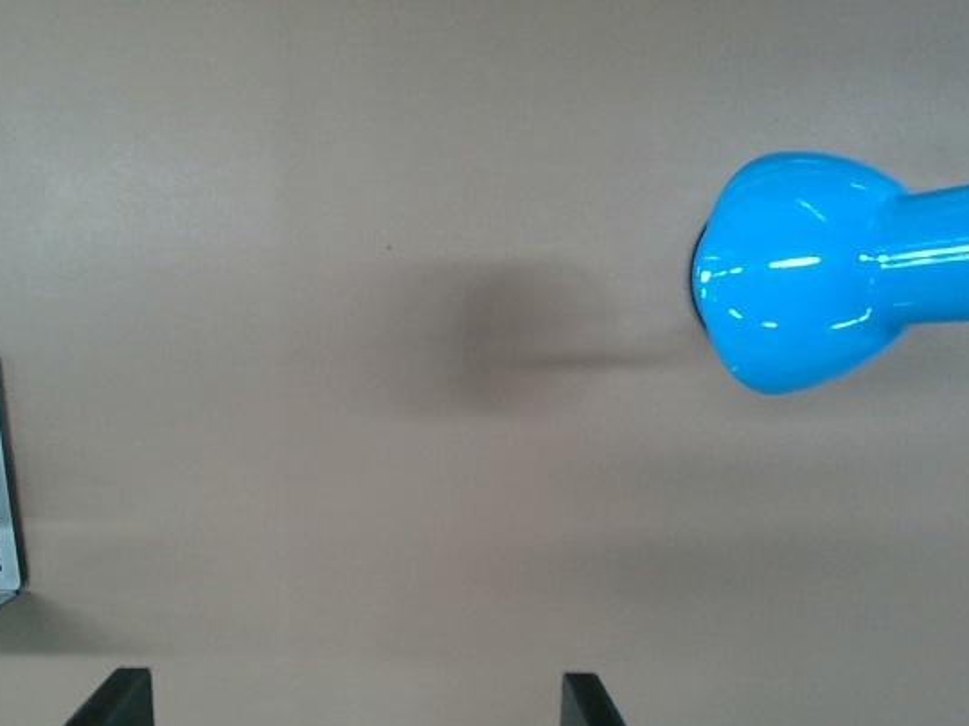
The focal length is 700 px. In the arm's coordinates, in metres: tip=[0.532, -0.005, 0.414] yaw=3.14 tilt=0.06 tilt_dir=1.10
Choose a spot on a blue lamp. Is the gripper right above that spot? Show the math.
Blue lamp: pixel (822, 259)
Where the gripper would land: (405, 418)
Gap right in the image ≈ 0.190 m
Gap up in the image ≈ 0.107 m
Image right, in the arm's axes = (cos(yaw), sin(yaw)) = (cos(3.14), sin(3.14)) = (-1.000, 0.002)
Image up, in the arm's axes = (-sin(yaw), cos(yaw)) = (-0.002, -1.000)
Move = gap right × image right + gap up × image up = 0.190 × (-1.000, 0.002) + 0.107 × (-0.002, -1.000) = (-0.190, -0.107) m
New position = tip + move = (0.532, -0.005) + (-0.190, -0.107) = (0.342, -0.112) m
Length of the move = √((-0.190)² + (-0.107)²) = 0.218 m
Lined up (within 0.02 m)? 0.218 ≥ 0.02, so no
